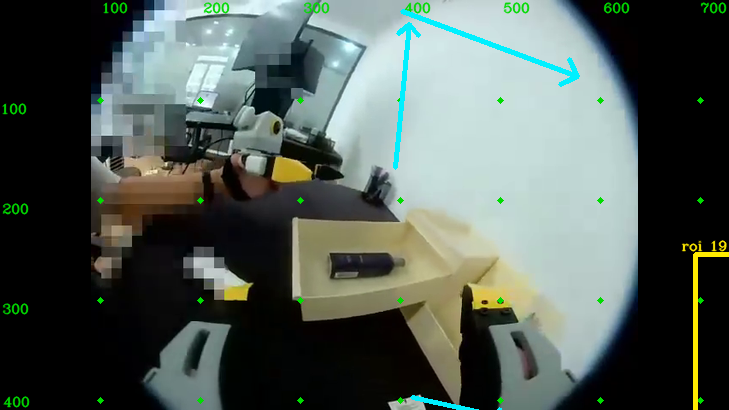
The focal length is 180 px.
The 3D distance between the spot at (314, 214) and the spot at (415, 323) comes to 336mm.
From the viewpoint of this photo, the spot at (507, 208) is 307mm away.
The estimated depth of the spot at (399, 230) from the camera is 298mm.
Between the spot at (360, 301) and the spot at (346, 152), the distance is 1301mm.
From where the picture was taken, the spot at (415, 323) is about 224mm away.
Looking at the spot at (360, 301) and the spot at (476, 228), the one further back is the spot at (476, 228).
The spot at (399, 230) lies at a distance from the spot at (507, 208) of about 263mm.
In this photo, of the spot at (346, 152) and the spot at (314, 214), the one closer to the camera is the spot at (314, 214).
